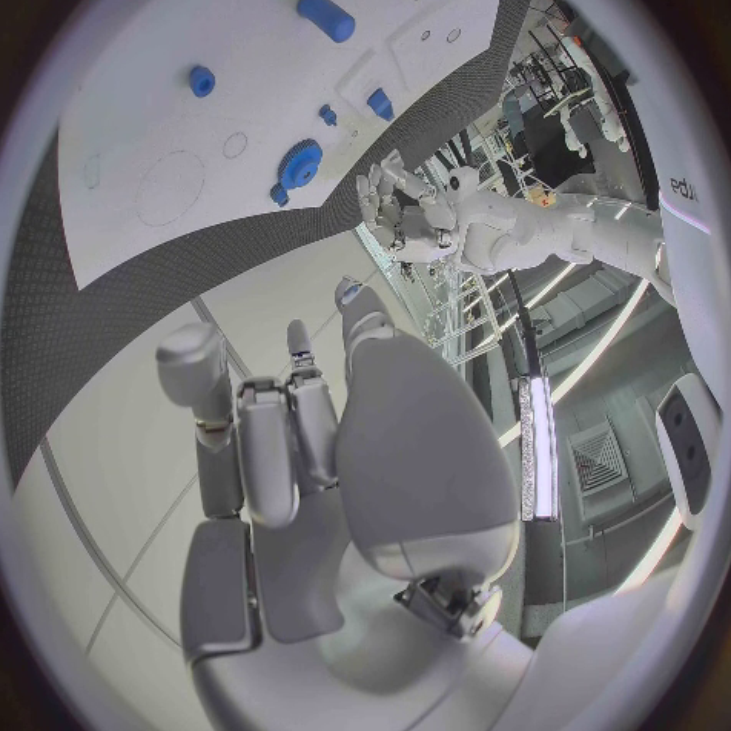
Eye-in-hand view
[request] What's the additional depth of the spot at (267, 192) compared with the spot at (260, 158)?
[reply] The spot at (267, 192) sits 2.3 inches further back.
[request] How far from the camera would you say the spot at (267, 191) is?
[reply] I'd say 8.6 inches.
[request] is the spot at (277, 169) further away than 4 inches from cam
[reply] yep
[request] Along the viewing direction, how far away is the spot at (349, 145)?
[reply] It's about 9.9 inches away.
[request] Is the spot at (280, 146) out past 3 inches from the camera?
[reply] yep
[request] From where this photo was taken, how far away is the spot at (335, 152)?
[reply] Looks like 9.8 inches.
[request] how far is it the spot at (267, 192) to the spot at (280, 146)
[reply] About 2.6 inches, straight-line.
